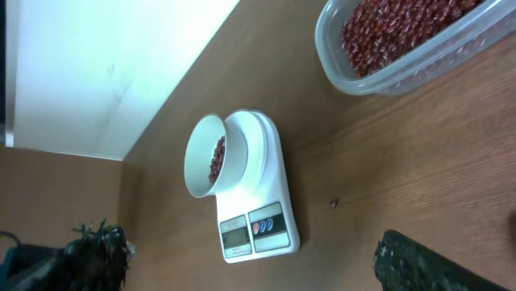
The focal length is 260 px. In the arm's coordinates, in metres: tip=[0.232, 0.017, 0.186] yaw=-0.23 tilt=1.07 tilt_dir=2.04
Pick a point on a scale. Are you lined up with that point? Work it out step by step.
Scale: at (259, 234)
Where the gripper would land if it went straight down: (437, 234)
Error right in the picture ≈ -0.208 m
Error up in the picture ≈ -0.002 m
Picture right, in the arm's axes = (cos(yaw), sin(yaw)) = (cos(-0.23), sin(-0.23)) = (0.974, -0.228)
Picture up, in the arm's axes = (-sin(yaw), cos(yaw)) = (0.228, 0.974)
Move = error right · picture right + error up · picture up = -0.208 · (0.974, -0.228) + (-0.002) · (0.228, 0.974) = (-0.203, 0.045) m
New position = tip + move = (0.232, 0.017) + (-0.203, 0.045) = (0.029, 0.062) m
Distance to move = √((-0.203)² + 0.045²) = 0.208 m
Lined up (within 0.02 m)? 0.208 ≥ 0.02, so no
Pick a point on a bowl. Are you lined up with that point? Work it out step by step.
Bowl: at (212, 128)
Where the gripper would land if it went straight down: (437, 234)
Error right in the picture ≈ -0.263 m
Error up in the picture ≈ 0.154 m
Picture right, in the arm's axes = (cos(yaw), sin(yaw)) = (cos(-0.23), sin(-0.23)) = (0.974, -0.228)
Picture up, in the arm's axes = (-sin(yaw), cos(yaw)) = (0.228, 0.974)
Move = error right · picture right + error up · picture up = -0.263 · (0.974, -0.228) + 0.154 · (0.228, 0.974) = (-0.221, 0.210) m
New position = tip + move = (0.232, 0.017) + (-0.221, 0.210) = (0.011, 0.227) m
Distance to move = √((-0.221)² + 0.210²) = 0.305 m
Lined up (within 0.02 m)? 0.305 ≥ 0.02, so no
